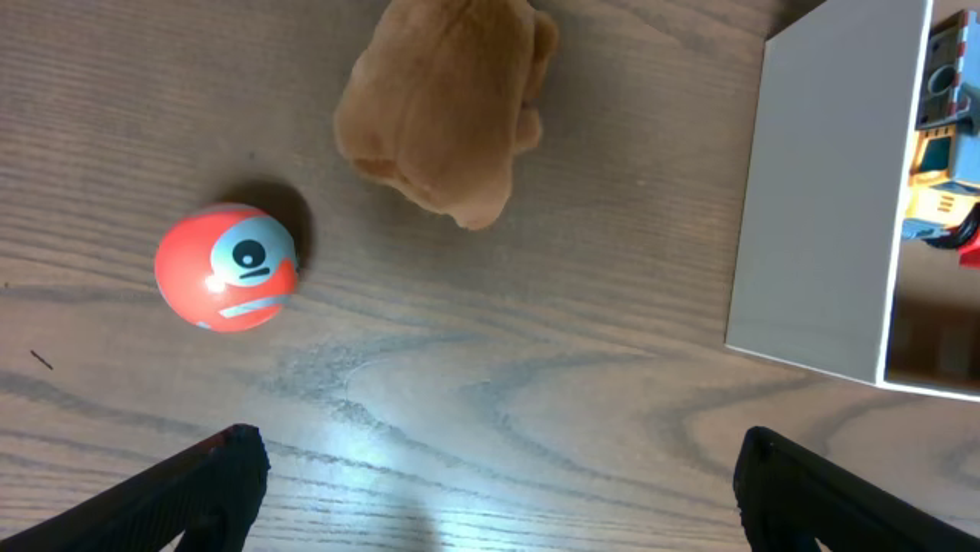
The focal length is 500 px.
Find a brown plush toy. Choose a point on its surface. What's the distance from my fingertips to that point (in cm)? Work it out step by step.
Where the fingertips would meet: at (491, 452), depth ~ 9.5 cm
Brown plush toy: at (446, 108), depth ~ 20.0 cm
Ahead = object depth - fingertip depth = 20.0 - 9.5 = 10.5 cm
Right of the fingertips ~ -1.9 cm
Down from the fingertips ~ -10.1 cm
Total distance = sqrt(ahead**2 + right**2 + down**2) = sqrt(10.5**2 + (-1.9)**2 + (-10.1)**2) = 14.7 cm
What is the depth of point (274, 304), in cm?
23.0
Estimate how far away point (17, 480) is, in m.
0.25
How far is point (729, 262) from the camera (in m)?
0.30
